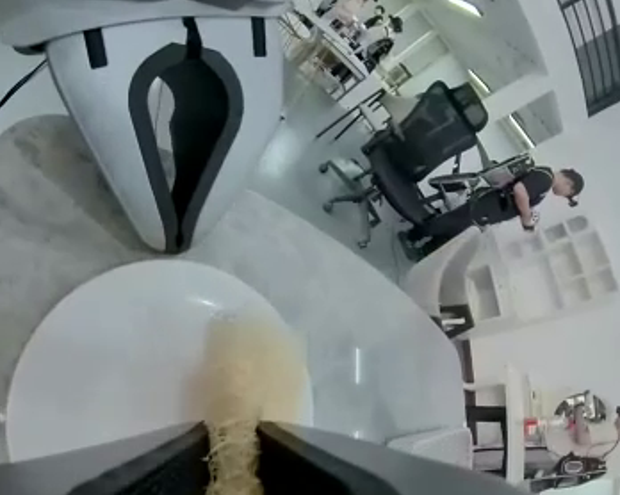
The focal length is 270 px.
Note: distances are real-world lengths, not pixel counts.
Straight-line distance, the spot at (93, 228) to the spot at (77, 401): 8cm.
As the crow flies, the spot at (287, 387) to the spot at (442, 116) is 197cm.
Going straight from the spot at (401, 317) to the spot at (389, 214) covers 247cm.
Of the two, the spot at (191, 410) and the spot at (77, 401), the farther is the spot at (191, 410).
